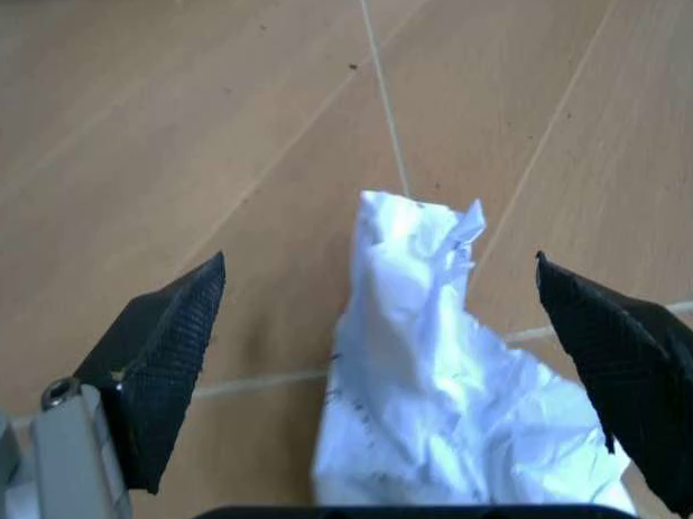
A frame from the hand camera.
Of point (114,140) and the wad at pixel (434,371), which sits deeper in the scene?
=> Probably point (114,140).
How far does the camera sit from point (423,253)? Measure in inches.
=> About 7.1in from the camera.
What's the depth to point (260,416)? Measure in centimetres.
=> About 20.2cm.
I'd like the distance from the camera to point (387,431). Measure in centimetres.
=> Point (387,431) sits about 16.4cm away.
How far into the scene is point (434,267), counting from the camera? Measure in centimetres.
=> It's roughly 17.6cm from the lens.
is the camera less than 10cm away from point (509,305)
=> No
